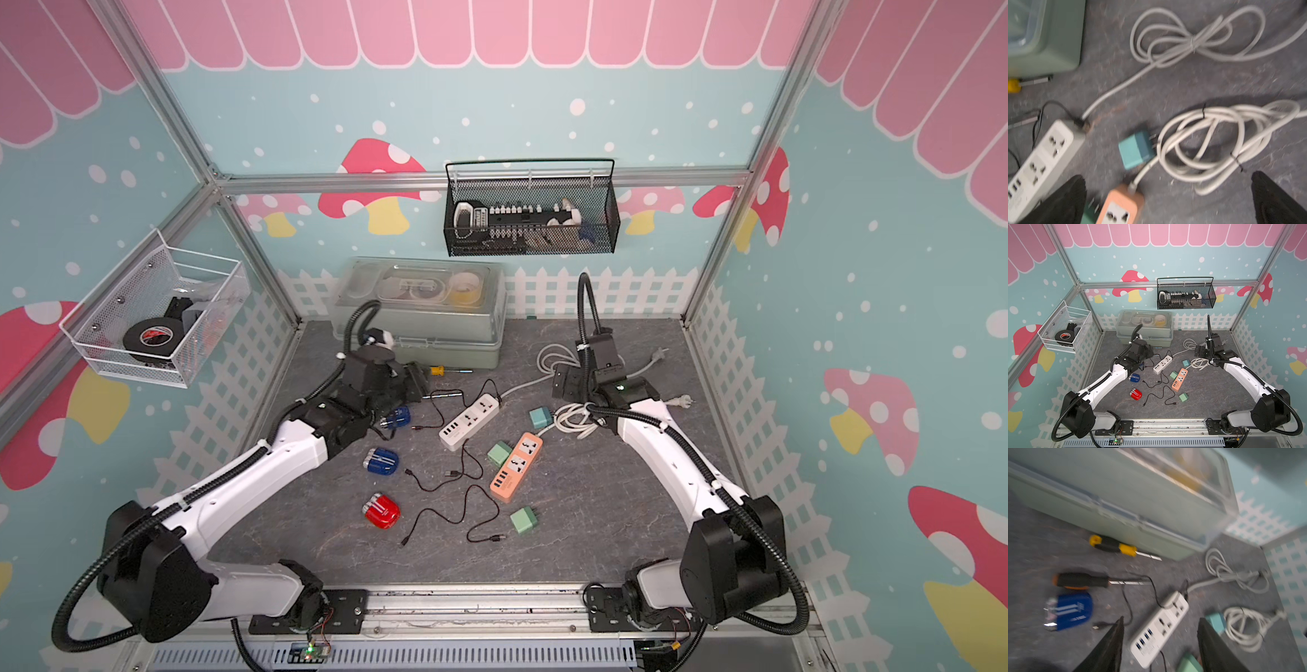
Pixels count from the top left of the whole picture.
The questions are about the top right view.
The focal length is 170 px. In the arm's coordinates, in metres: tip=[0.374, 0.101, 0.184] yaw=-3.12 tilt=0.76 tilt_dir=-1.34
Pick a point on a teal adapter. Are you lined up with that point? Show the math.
Teal adapter: at (1136, 150)
Where the gripper would land if lowered straight down: (1188, 162)
Offset right in the picture ≈ -0.078 m
Offset up in the picture ≈ 0.015 m
Picture right, in the arm's axes = (cos(yaw), sin(yaw)) = (cos(-3.12), sin(-3.12)) = (-1.000, -0.022)
Picture up, in the arm's axes = (-sin(yaw), cos(yaw)) = (0.022, -1.000)
Move = offset right × picture right + offset up × picture up = -0.078 × (-1.000, -0.022) + 0.015 × (0.022, -1.000) = (0.078, -0.013) m
Goal = tip + move = (0.374, 0.101) + (0.078, -0.013) = (0.452, 0.088) m
Length of the move = √(0.078² + (-0.013)²) = 0.079 m
Lined up (within 0.02 m)? 0.079 ≥ 0.02, so no
